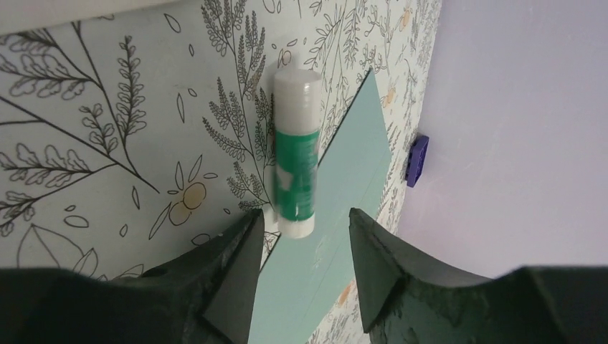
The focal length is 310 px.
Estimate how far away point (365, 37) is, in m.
0.18
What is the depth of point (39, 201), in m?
0.07
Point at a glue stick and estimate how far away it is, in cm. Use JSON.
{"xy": [296, 82], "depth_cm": 11.7}
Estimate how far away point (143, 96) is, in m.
0.09
